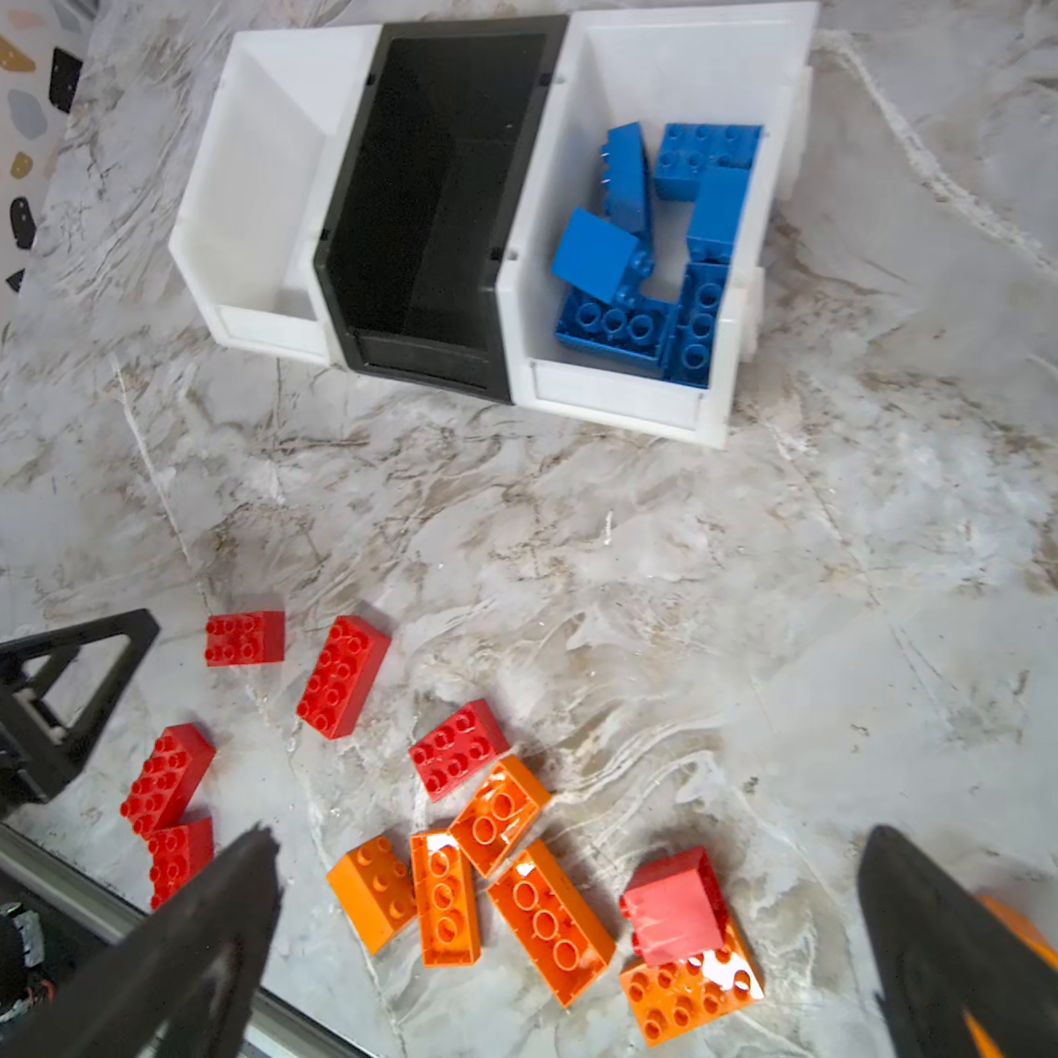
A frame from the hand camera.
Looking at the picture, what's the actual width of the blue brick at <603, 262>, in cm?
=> ~4.6 cm
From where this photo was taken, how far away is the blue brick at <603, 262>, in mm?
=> ~301 mm
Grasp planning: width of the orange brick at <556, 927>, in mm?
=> ~39 mm
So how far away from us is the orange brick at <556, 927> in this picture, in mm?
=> ~300 mm
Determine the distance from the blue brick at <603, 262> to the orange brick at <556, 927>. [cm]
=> ~31.6 cm
